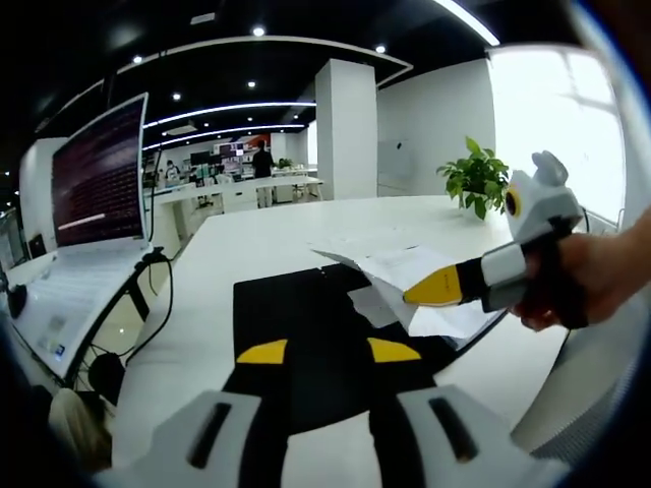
Query: Which is the more faraway one, the potted plant at [478, 178] or the spot at pixel [253, 301]?
Result: the potted plant at [478, 178]
Query: Is the black cover at [296, 316] further back in the scene than the spot at pixel [457, 156]? True or false?
Result: false
Query: Order the spot at pixel [454, 148] and the spot at pixel [224, 233] by distance to the camera: which is closest?
Result: the spot at pixel [224, 233]
Query: Tell me how far into the scene the spot at pixel [225, 237] sits, measured from the camera.
Result: 66.8 cm
Query: How much is the distance from the potted plant at [478, 178] to the black cover at [296, 316]?
Result: 91.5 cm
Query: What's the distance to the spot at pixel [260, 126] from the camera position?
Result: 564.5 cm
Query: How far back from the lens is the spot at pixel [210, 402]?
Result: 4.5 cm
Query: I'm wondering how far the spot at pixel [225, 237] is from the spot at pixel [224, 233].
Result: 5.2 cm
